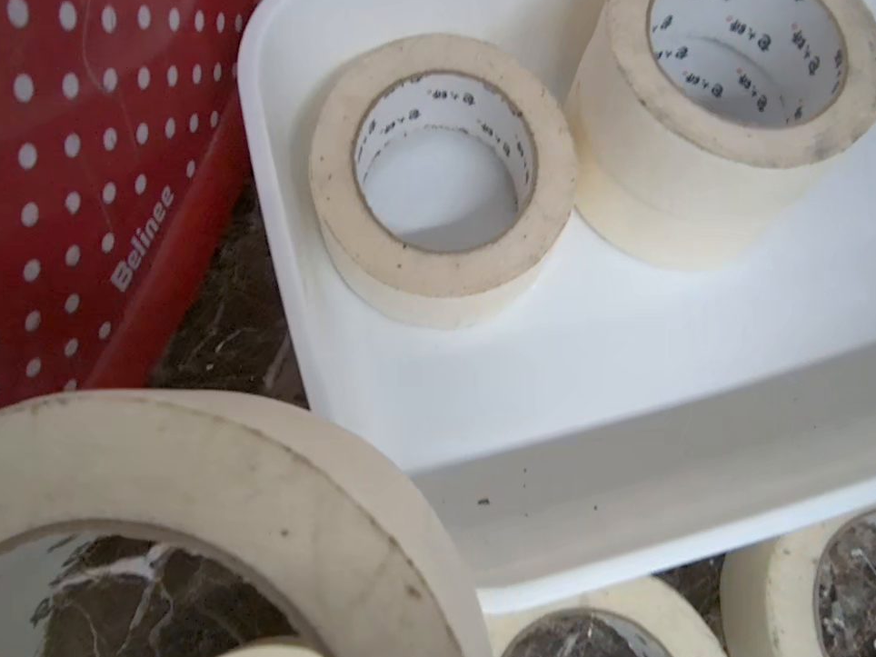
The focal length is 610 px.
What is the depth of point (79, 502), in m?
0.078
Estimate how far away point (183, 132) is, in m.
0.238
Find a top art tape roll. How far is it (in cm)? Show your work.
Location: (434, 81)
Opposite edges: (320, 113), (553, 243)
Apparent size = sqrt((553 - 320)**2 + (243 - 113)**2) = 267 px
Physical size ~ 11.4 cm
Depth = focal length * physical size / apparent size = 610 * 11.4 / 267 = 26.0 cm
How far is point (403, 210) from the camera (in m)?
0.299
